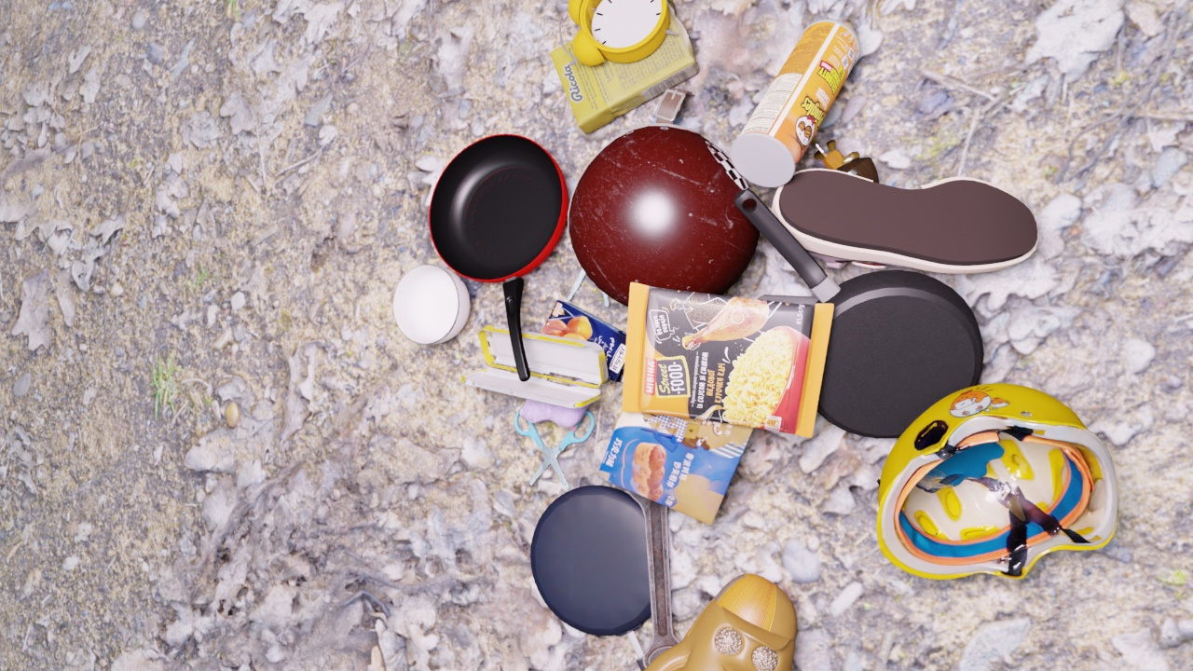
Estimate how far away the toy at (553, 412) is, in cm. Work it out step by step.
Edge pixels: (520, 410), (582, 419)
Real size across the view ~ 8.5 cm
Size in pixels = sqrt((582 - 520)**2 + (419 - 410)**2) = 63 px
Focal length ~ 860 px
Distance from the camera = focal length * real size / size in pixels = 860 * 8.5 / 63 = 116.0 cm
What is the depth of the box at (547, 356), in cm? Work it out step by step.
Edge pixels: (481, 349), (607, 376)
Real size across the view ~ 17.2 cm
Size in pixels = sqrt((607 - 481)**2 + (376 - 349)**2) = 129 px
Distance from the camera = focal length * real size / size in pixels = 860 * 17.2 / 129 = 114.7 cm
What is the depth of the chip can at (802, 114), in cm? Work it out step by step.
Edge pixels: (846, 25), (748, 181)
Real size across the view ~ 21.3 cm
Size in pixels = sqrt((846 - 748)**2 + (181 - 25)**2) = 184 px
Distance from the camera = focal length * real size / size in pixels = 860 * 21.3 / 184 = 99.6 cm
